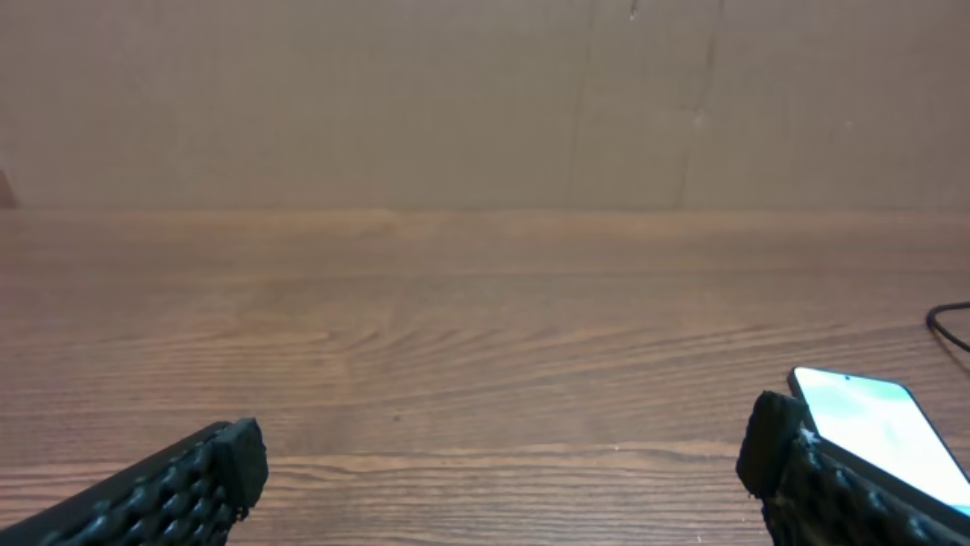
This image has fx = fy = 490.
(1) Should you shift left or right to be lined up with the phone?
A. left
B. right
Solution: B
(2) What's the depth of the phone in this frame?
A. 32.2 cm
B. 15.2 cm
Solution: A
